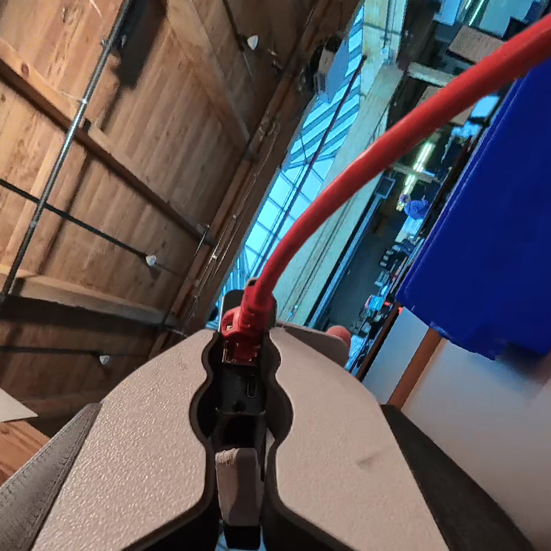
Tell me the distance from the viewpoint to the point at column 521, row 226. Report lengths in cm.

That's 30 centimetres.

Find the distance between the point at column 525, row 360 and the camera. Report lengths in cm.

The point at column 525, row 360 sits about 32 centimetres away.

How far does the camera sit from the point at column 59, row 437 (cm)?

8 centimetres, roughly.

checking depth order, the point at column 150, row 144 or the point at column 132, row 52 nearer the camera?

The point at column 132, row 52, by the look of it.

